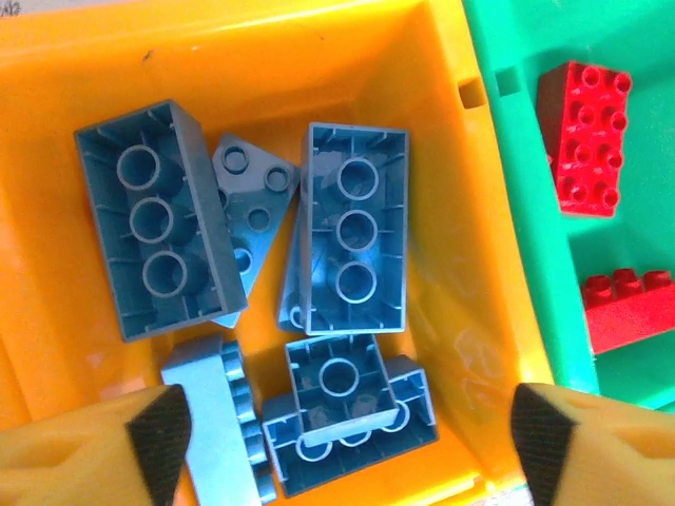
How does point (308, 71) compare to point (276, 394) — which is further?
point (276, 394)

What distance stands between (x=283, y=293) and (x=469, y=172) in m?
0.08

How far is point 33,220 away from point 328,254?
77 mm

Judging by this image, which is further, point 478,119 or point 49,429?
point 478,119

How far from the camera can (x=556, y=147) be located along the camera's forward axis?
174 mm

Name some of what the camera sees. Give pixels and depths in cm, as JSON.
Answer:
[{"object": "green bin", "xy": [519, 211], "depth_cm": 10.6}, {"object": "orange-yellow bin", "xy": [316, 63], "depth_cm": 12.0}, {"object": "blue bricks", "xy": [353, 227], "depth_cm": 13.1}]

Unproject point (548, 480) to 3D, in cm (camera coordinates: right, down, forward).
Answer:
(4.0, 4.4, 7.9)

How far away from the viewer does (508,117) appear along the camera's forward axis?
0.10m

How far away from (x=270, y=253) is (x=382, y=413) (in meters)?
0.07

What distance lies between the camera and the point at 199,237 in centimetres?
12.6

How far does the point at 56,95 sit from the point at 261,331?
106mm

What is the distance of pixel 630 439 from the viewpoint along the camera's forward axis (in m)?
0.07

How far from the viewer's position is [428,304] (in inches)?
6.00

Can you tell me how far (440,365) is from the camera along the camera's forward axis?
6.25 inches

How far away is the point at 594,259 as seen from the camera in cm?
20.1

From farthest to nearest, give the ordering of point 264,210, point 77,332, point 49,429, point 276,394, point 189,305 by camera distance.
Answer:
point 276,394
point 264,210
point 189,305
point 77,332
point 49,429

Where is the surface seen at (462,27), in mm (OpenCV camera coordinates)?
(30, -56, 101)

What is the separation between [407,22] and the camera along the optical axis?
0.354 ft
